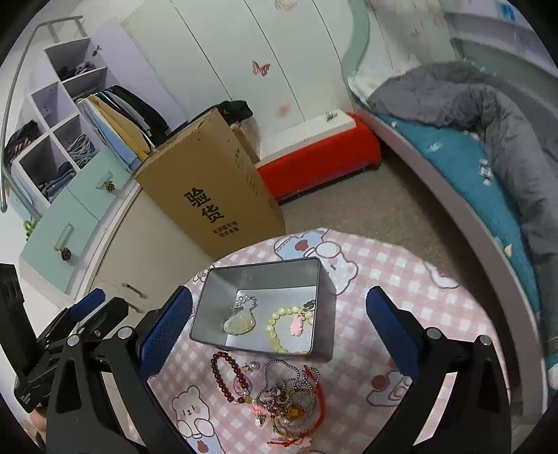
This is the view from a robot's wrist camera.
Q: distance between pixel <278, 119> and pixel <318, 377>? Answer in cm. Return JSON.
Answer: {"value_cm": 153.0}
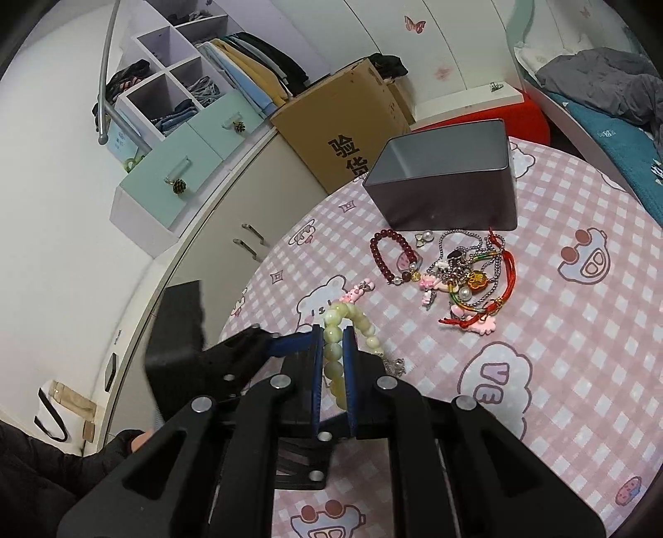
Q: distance between pixel <187, 106> and pixel <115, 267>? Answer in cm. Return JSON.
Answer: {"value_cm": 77.5}
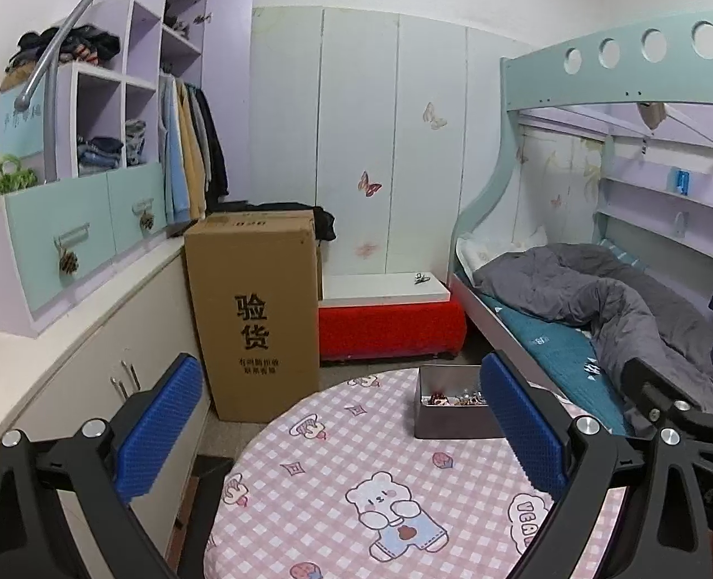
Q: distance between pixel <274, 164> and pixel <636, 228>? Answer in cm. Return JSON.
Answer: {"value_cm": 224.3}
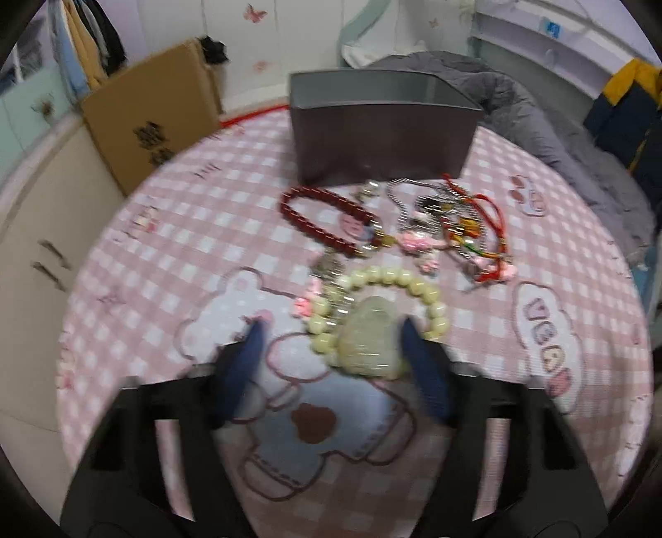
Q: distance between pixel <267, 359> and pixel <205, 178>? Answer in cm. Return JSON.
Answer: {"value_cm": 17.2}
